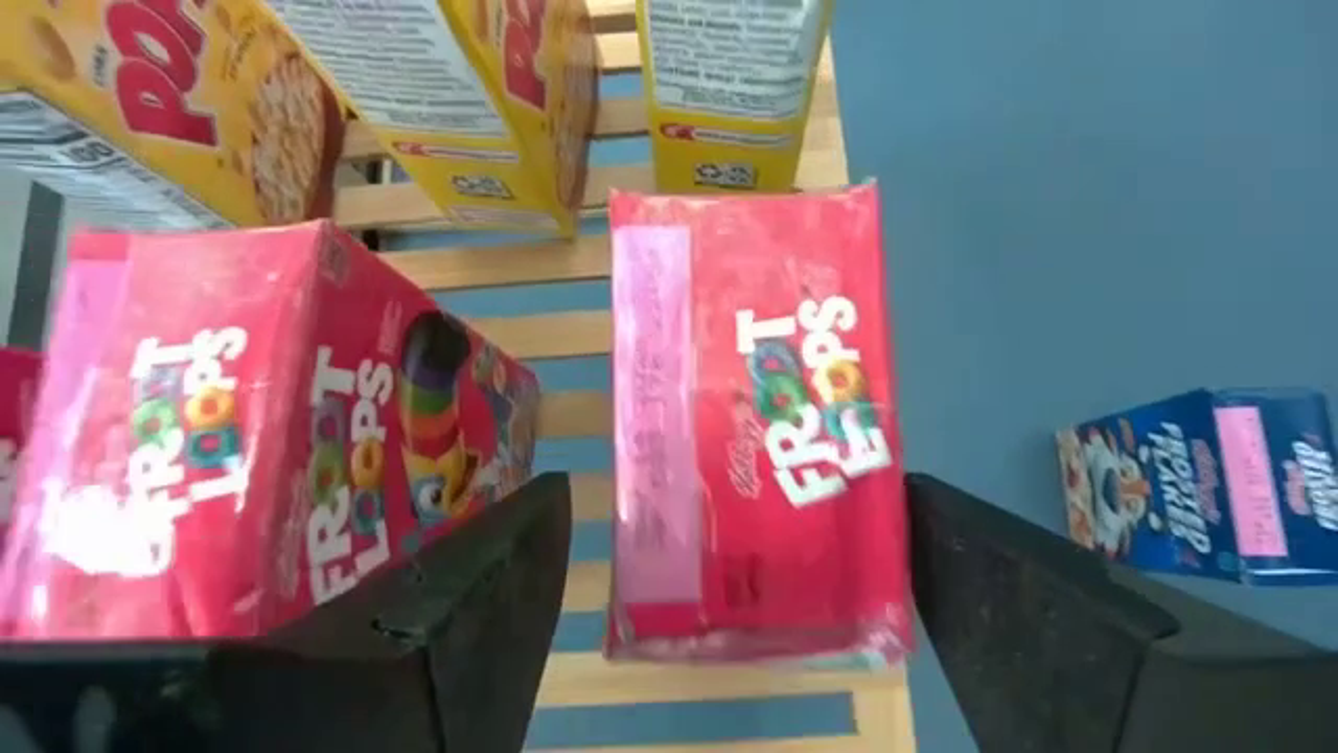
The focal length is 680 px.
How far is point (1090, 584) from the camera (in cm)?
6.8
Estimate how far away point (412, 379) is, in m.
0.140
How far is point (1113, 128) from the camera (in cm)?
41.0
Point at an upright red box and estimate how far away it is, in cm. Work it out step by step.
Location: (764, 442)
Opposite edges: (758, 197), (758, 657)
Span in pixels = 657 - 197 = 460 px
True span ~ 6.6 cm
Distance from the camera = focal length * true span / span in pixels = 680 * 6.6 / 460 = 9.8 cm
